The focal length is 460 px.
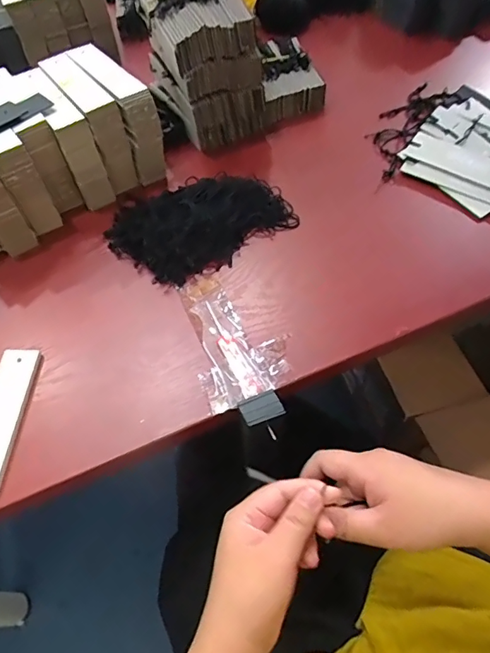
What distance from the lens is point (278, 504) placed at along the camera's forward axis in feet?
1.05

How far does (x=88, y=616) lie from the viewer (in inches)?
40.53

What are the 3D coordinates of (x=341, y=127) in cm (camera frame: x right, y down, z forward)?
(13.0, -26.9, 62.0)

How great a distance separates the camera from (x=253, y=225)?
19.38 inches

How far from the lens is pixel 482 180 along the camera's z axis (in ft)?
1.65

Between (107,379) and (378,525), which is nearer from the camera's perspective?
(378,525)

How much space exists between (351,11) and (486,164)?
595mm

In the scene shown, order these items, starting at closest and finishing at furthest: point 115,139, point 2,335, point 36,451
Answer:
point 36,451 < point 2,335 < point 115,139

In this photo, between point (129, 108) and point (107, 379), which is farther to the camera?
point (129, 108)

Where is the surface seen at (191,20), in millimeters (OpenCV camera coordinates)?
(-56, -320, 480)

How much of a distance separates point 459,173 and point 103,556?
1.07 m

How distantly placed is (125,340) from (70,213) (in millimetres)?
198

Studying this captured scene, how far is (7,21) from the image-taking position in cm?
65.5

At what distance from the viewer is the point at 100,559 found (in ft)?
3.52

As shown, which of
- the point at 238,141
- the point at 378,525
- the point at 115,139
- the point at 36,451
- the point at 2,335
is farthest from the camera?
the point at 238,141

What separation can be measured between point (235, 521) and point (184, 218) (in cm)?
28.7

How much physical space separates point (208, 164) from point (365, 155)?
0.668 feet

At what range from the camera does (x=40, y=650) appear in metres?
0.98

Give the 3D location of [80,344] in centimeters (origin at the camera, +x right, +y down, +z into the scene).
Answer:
(-15.3, 1.7, 42.8)

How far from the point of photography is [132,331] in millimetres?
432

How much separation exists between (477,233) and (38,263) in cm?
47.1

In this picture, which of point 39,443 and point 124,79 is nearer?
point 39,443

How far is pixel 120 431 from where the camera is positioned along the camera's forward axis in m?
0.38
